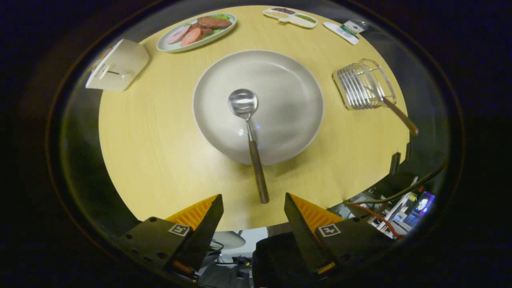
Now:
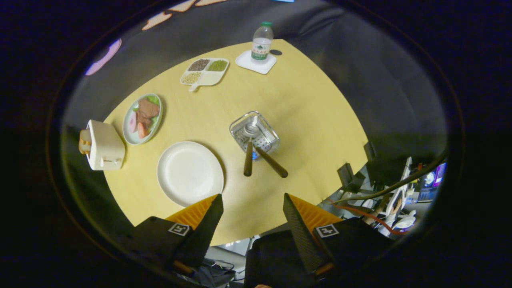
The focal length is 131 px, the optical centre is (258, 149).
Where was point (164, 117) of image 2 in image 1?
[233, 31]
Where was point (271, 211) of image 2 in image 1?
[339, 183]
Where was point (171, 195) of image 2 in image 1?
[202, 131]
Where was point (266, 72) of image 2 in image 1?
[353, 43]
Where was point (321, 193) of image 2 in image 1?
[377, 173]
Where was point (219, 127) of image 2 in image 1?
[312, 60]
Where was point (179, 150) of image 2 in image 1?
[250, 63]
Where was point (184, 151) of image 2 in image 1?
[259, 67]
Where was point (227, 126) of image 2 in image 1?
[322, 64]
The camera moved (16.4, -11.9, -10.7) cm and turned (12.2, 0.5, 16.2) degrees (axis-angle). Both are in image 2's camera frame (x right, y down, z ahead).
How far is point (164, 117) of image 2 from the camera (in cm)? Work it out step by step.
Match in image 1: (233, 31)
Lens distortion: too large to triangulate
Depth by eye ~ 33.2 cm
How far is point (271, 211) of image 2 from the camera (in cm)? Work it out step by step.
Match in image 1: (339, 183)
Lens distortion: too large to triangulate
Depth by eye ~ 33.1 cm
